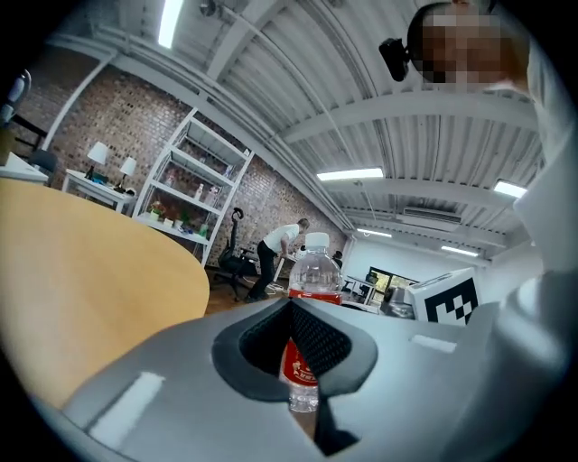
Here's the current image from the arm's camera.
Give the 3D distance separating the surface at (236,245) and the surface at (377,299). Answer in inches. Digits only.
198.0
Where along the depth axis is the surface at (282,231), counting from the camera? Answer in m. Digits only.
1.847
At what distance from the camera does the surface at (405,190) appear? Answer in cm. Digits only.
211.4
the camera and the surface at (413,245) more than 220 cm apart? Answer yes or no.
Yes
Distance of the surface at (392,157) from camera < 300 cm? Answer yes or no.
Yes
